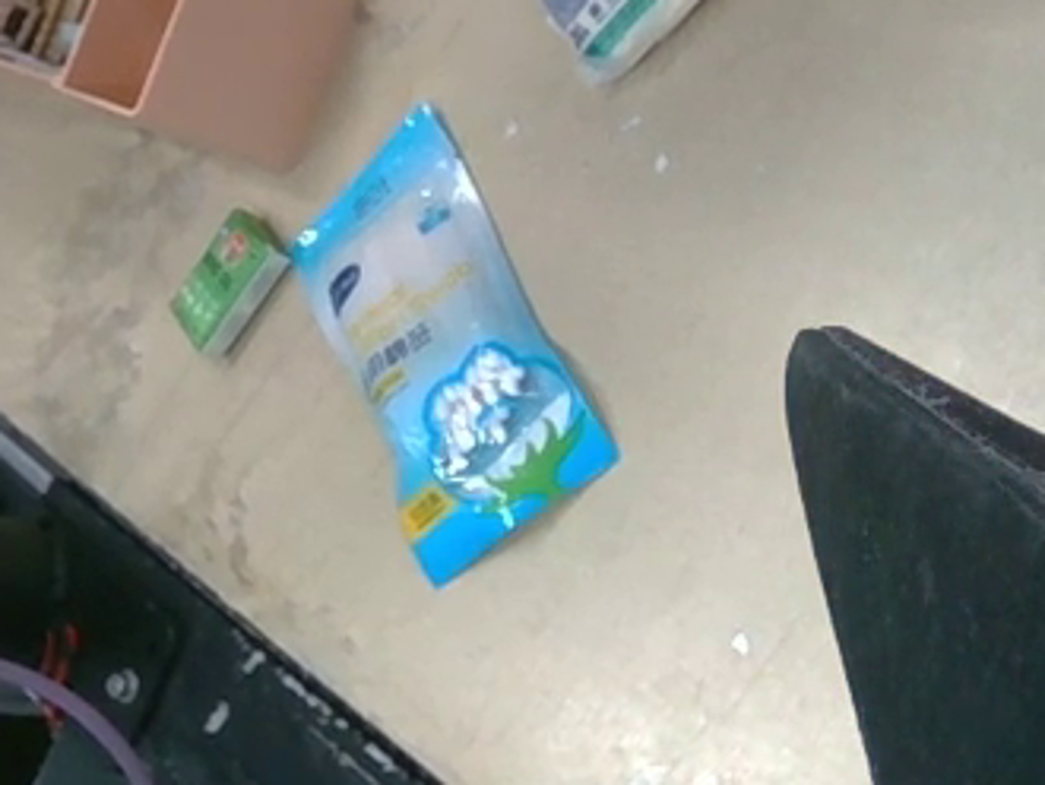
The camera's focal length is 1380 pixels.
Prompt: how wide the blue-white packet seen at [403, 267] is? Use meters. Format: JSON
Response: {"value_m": 0.072}

